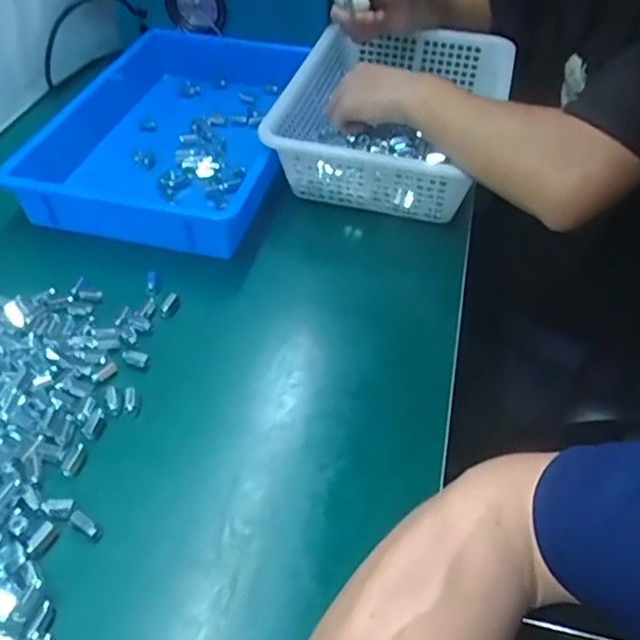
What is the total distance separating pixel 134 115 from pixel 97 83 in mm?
57

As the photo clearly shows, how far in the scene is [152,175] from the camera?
688mm

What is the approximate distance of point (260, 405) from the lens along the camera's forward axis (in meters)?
0.503

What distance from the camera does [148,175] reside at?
2.259ft

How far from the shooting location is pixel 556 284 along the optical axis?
0.763 m

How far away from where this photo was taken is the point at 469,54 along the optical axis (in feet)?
2.498

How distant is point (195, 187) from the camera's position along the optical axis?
67.7cm

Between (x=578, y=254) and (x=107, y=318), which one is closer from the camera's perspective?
(x=107, y=318)

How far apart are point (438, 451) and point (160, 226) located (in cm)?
32.8

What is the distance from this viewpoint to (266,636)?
37.8 cm

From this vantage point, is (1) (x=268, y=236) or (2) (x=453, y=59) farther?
(2) (x=453, y=59)

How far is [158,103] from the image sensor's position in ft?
2.586

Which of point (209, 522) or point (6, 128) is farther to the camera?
point (6, 128)

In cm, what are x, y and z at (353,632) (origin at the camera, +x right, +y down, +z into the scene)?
(1.8, 16.2, 32.1)

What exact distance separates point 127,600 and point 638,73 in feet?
1.747

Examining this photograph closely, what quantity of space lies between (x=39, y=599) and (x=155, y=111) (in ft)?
1.931

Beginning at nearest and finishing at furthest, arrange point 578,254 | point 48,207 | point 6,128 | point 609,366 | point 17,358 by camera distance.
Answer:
point 17,358, point 48,207, point 578,254, point 6,128, point 609,366

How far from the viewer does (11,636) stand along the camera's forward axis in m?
0.360

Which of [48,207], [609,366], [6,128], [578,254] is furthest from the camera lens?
[609,366]

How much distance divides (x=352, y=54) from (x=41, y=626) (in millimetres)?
704

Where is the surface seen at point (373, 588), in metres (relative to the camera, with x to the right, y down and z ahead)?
(0.029, 0.145, 0.336)

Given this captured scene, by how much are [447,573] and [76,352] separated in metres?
0.348

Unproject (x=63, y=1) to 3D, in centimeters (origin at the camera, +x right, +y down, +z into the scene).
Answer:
(-31.1, -38.7, 75.3)
